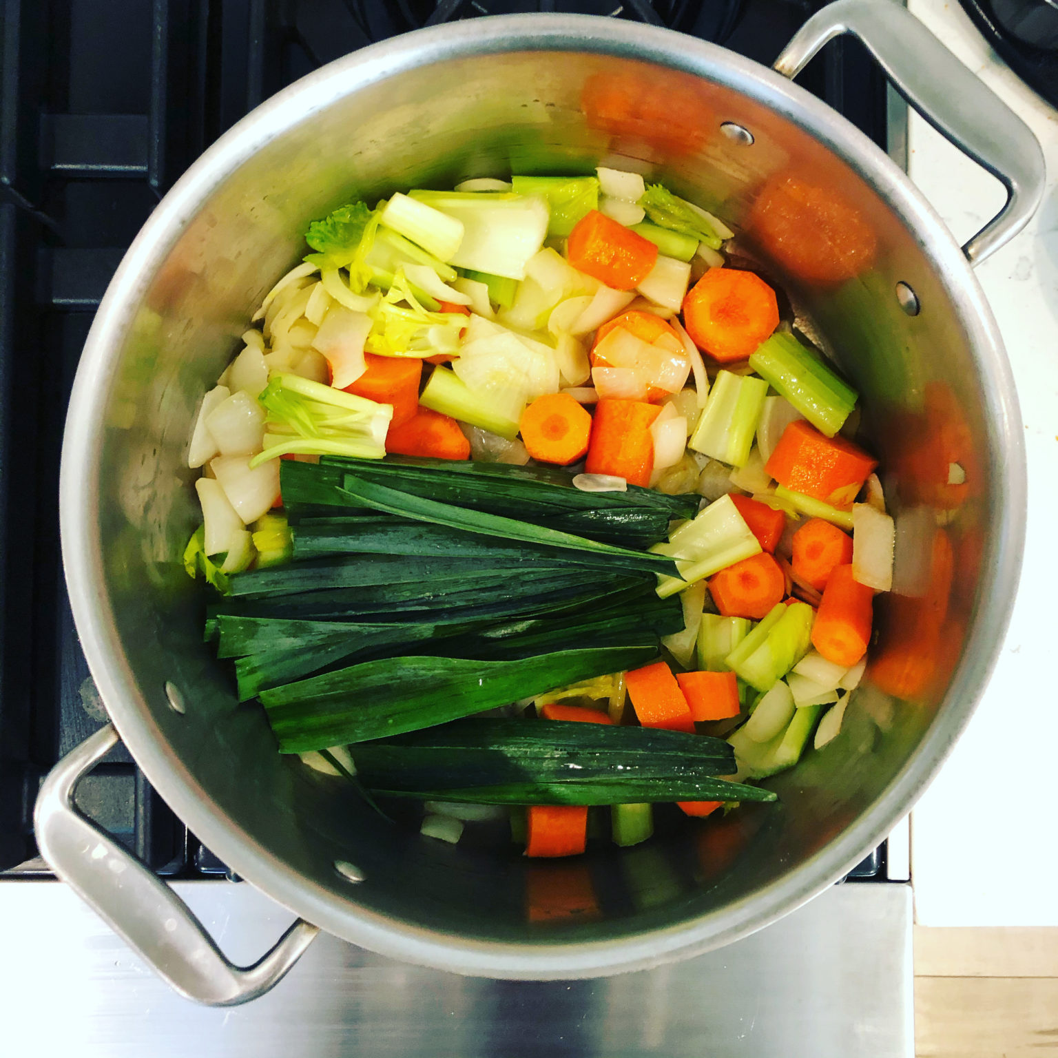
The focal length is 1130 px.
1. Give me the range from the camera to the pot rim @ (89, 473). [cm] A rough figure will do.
around 35 cm
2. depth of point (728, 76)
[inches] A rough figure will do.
around 14 in
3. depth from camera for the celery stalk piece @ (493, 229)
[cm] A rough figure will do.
around 41 cm
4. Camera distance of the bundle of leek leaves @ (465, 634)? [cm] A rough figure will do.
around 42 cm
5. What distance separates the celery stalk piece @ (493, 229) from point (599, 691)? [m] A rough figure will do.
around 0.18 m
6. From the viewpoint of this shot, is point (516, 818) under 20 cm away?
no
